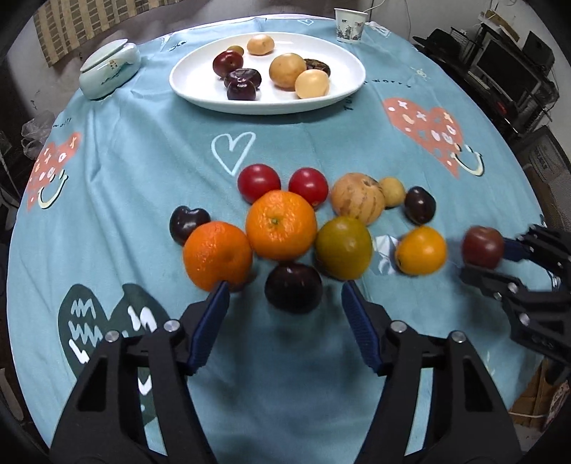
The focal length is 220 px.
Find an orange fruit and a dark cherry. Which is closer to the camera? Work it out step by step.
Orange fruit: at (280, 221), depth ≈ 12.6 cm
Dark cherry: at (419, 202), depth ≈ 15.5 cm
Comparison: 12.6 < 15.5
Closer: orange fruit
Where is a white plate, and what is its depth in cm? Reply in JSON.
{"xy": [193, 79], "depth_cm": 22.5}
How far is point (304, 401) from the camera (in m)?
0.111
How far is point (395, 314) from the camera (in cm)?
13.8
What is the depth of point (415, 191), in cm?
15.9
